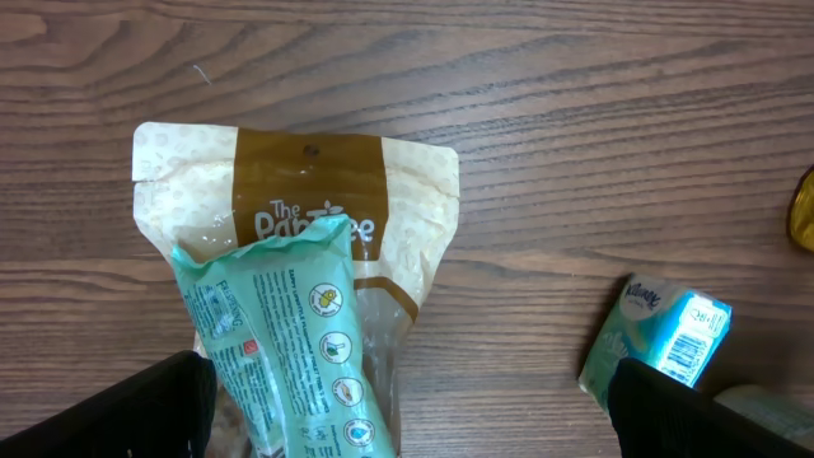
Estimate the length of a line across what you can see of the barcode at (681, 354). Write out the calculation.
Actual size ~ 1.6 cm
Opposite edges: (670, 348), (701, 365)
Size in pixels = sqrt((701 - 670)**2 + (365 - 348)**2) = 35 px
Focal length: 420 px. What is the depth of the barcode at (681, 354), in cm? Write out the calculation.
Depth = focal length * actual size / size in pixels = 420 * 1.6 / 35 = 19.2 cm
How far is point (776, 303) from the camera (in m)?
0.251
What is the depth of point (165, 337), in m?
0.222
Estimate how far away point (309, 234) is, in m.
0.160
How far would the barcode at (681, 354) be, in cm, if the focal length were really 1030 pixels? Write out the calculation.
Depth = focal length * actual size / size in pixels = 1030 * 1.6 / 35 = 47.1 cm
